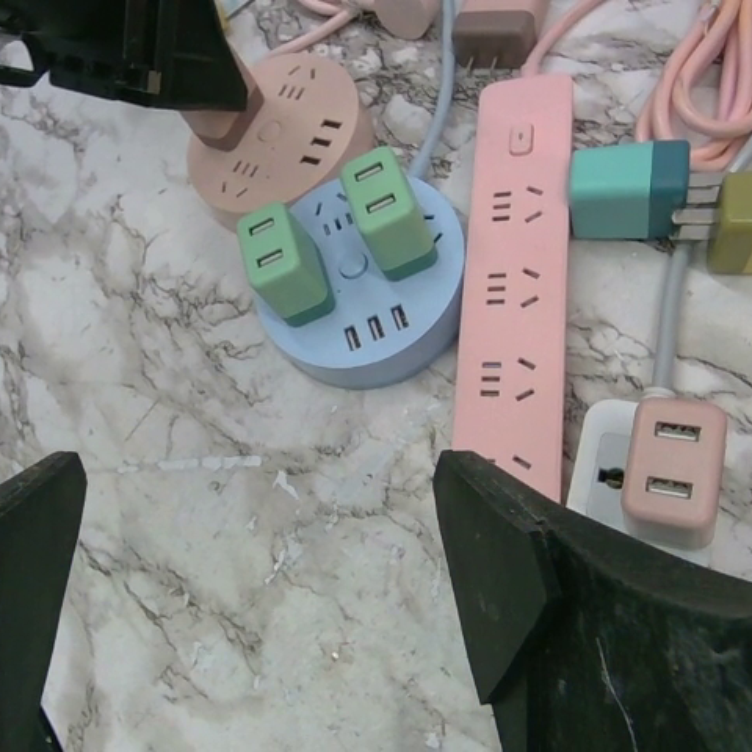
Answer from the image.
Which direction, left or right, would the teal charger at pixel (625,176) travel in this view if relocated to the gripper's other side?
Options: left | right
left
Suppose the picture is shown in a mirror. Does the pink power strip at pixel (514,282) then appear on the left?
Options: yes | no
yes
